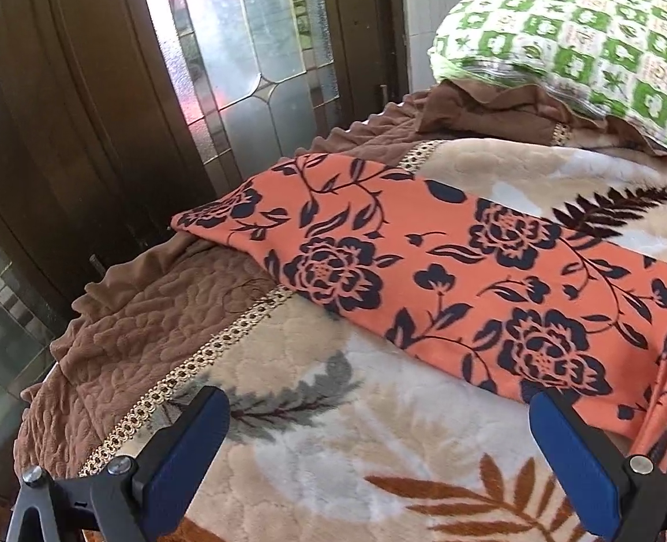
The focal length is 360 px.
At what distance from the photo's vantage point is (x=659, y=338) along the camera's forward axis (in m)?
0.153

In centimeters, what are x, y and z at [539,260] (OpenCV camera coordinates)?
(14.6, -0.9, 22.2)

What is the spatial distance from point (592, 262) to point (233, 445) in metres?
0.269

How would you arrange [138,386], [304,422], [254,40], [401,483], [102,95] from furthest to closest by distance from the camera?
[254,40] > [102,95] > [138,386] > [304,422] > [401,483]

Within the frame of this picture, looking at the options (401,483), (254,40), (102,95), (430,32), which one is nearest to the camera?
(401,483)

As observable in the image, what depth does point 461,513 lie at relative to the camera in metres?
0.131

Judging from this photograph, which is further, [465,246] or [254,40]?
[254,40]

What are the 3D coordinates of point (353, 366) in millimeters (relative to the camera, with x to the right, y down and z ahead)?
(11, 55, 198)

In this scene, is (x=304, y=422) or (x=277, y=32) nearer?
(x=304, y=422)

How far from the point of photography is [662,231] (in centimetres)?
21.0

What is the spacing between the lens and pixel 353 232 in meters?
0.265

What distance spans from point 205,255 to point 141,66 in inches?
17.43

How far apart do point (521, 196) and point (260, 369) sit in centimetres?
24.6

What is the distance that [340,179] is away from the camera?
0.289 meters

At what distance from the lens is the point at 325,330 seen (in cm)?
21.7

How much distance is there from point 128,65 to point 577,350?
0.689 meters

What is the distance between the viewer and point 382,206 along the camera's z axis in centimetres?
27.5

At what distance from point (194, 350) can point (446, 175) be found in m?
0.236

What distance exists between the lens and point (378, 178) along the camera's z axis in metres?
0.280

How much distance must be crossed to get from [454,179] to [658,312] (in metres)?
0.195

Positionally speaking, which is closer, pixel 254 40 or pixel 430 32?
pixel 254 40

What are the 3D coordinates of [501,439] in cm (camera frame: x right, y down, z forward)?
(8.4, 8.7, 15.2)

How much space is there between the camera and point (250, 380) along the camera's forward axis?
20.0 cm
